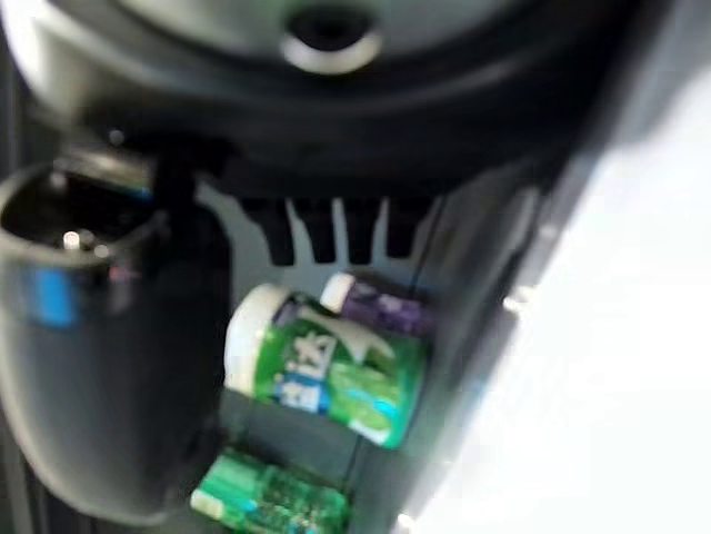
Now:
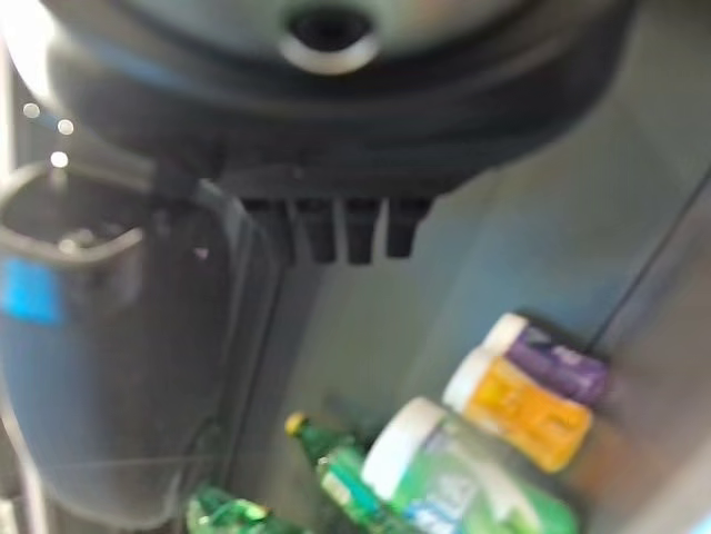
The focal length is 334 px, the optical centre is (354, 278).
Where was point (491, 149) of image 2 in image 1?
on the gripper
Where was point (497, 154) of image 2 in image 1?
on the gripper
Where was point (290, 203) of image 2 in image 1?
on the gripper
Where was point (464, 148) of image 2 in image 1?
on the gripper
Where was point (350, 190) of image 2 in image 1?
on the gripper
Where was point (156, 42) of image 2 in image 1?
on the gripper
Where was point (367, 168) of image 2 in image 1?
on the gripper
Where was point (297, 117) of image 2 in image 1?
on the gripper
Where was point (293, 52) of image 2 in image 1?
on the gripper
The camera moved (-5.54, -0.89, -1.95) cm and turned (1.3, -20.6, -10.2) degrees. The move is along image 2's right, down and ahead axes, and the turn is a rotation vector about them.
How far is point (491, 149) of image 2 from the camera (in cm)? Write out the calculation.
Match in image 1: it moves with the camera, so can't triangulate
Depth by eye: about 6.0 cm
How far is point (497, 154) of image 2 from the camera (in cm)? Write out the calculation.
Match in image 1: it moves with the camera, so can't triangulate
Depth by eye: about 6.2 cm
